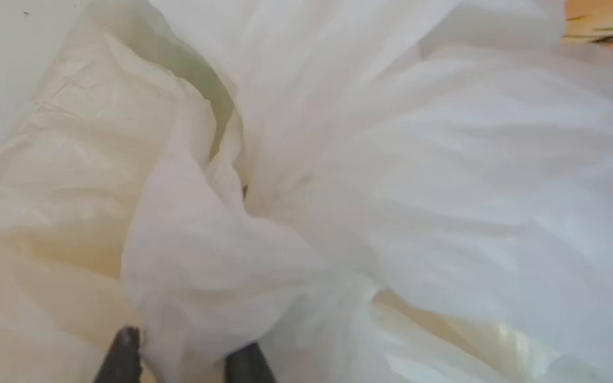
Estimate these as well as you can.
From this vantage point, how far off is pixel column 488, row 149?
A. 35.8 cm B. 5.2 cm C. 18.8 cm D. 9.9 cm

D

Pixel column 499, row 243 is how far from the camera?
A. 2.7 cm B. 10.0 cm C. 5.2 cm D. 19.3 cm

B

What's the range from the camera to pixel column 509, row 171?
A. 9.9 cm B. 5.0 cm

A

